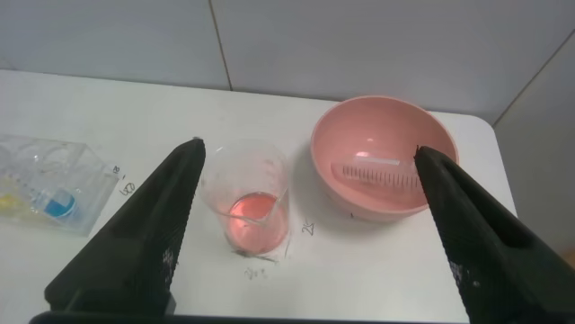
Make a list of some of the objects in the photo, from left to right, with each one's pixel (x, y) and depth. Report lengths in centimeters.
1. clear plastic bag: [44, 183]; 29.2 cm
2. clear plastic cup: [245, 182]; 34.1 cm
3. pink bowl: [375, 126]; 35.6 cm

